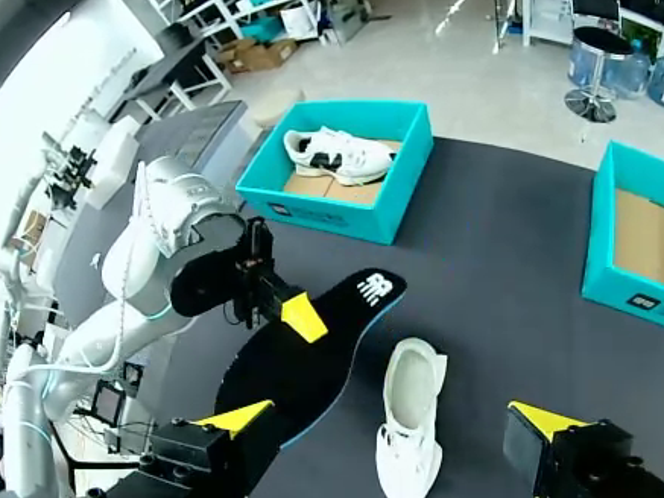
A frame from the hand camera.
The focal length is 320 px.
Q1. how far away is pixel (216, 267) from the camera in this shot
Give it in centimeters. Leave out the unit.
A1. 29.2

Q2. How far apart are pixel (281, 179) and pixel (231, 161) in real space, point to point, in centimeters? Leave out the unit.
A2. 63.6

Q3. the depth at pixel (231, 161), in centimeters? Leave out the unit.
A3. 136.2

